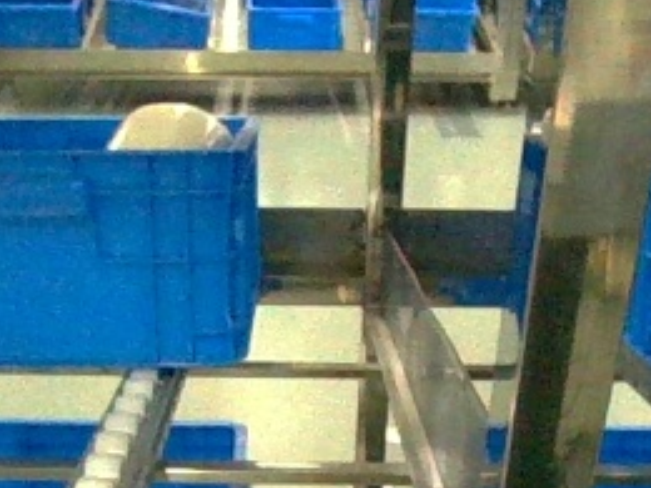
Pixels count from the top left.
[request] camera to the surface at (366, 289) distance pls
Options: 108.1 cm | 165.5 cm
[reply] 108.1 cm
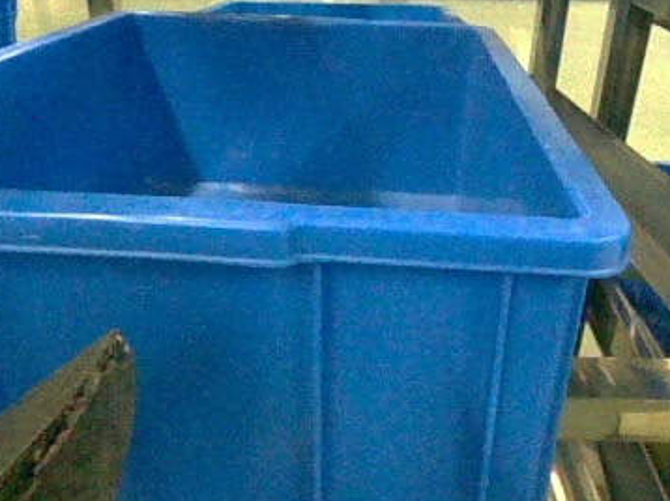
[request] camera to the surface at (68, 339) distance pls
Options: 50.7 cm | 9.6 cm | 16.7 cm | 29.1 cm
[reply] 29.1 cm
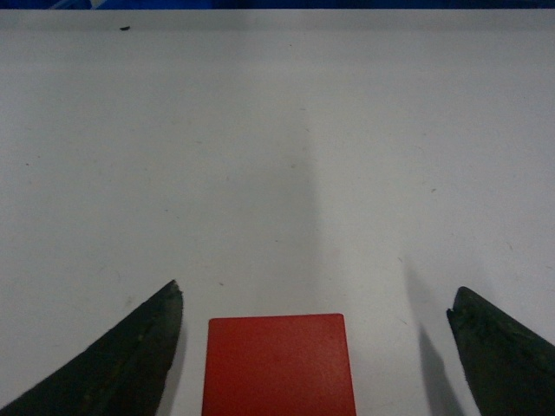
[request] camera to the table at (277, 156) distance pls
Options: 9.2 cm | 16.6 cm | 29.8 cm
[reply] 16.6 cm
